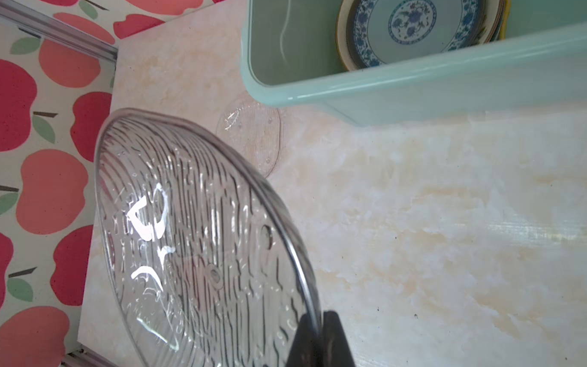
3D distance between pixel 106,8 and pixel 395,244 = 763 mm.
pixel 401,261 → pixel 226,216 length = 290 mm.
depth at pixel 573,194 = 262 mm.
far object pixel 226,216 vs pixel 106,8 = Pixel 106,8.
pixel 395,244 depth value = 355 mm.
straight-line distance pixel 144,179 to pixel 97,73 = 871 mm.
